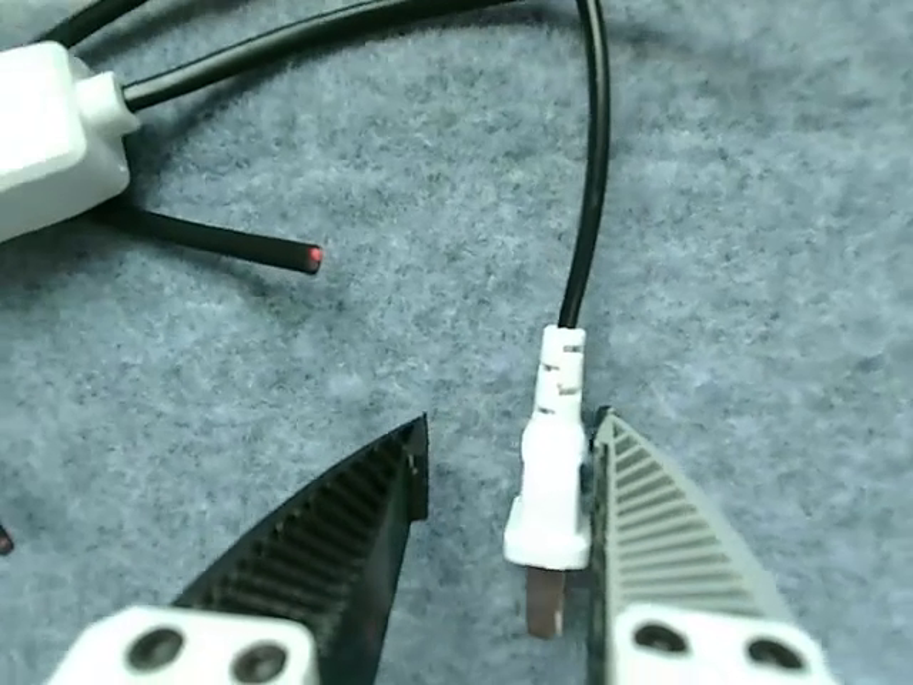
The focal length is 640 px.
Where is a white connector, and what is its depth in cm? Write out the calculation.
Pixel: (67, 120)
Opposite edges: (69, 54), (69, 217)
Size in pixels = 217 − 54 = 163 px
True size ≈ 3.1 cm
Depth = focal length × true size / size in pixels = 640 × 3.1 / 163 = 12.2 cm
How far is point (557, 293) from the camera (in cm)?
12.2
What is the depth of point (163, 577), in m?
0.14
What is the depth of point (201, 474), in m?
0.14
